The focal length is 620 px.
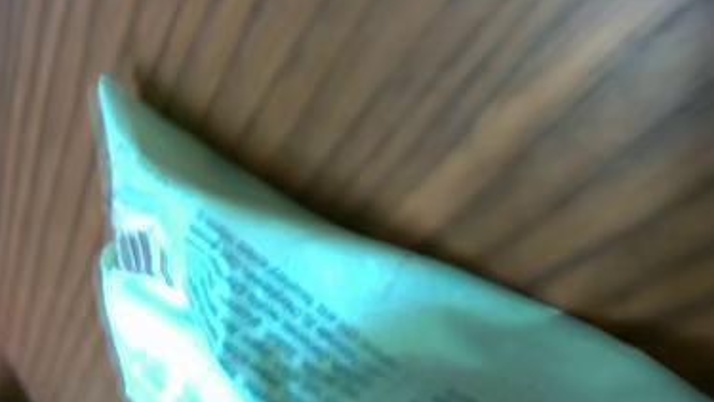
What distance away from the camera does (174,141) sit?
0.410 ft

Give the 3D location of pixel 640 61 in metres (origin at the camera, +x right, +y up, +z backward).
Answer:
(0.035, 0.017, -0.073)

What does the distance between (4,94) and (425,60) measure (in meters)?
0.131

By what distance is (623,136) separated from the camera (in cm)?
7.6

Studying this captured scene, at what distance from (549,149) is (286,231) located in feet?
0.143

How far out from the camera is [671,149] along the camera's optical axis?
0.073 m

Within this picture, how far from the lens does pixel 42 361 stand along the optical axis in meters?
0.213

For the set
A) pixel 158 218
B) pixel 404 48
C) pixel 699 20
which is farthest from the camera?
pixel 158 218

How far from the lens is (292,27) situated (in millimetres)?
105

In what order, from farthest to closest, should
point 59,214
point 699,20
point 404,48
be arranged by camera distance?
1. point 59,214
2. point 404,48
3. point 699,20

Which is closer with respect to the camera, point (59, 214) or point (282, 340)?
point (282, 340)

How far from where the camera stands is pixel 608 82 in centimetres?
7.6

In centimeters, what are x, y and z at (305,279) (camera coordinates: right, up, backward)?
(-0.8, -1.2, -9.7)

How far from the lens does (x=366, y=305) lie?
0.092 metres

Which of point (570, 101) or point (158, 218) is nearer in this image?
point (570, 101)

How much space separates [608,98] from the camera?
7.6 centimetres

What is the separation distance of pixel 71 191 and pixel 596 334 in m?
0.137

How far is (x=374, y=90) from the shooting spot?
99 mm

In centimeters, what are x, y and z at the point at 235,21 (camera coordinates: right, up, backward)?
(-2.1, 3.2, -11.3)

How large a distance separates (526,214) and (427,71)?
0.026 meters

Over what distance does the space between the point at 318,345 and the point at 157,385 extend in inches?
2.09

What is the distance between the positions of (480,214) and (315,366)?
34 mm

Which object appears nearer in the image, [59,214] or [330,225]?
[330,225]
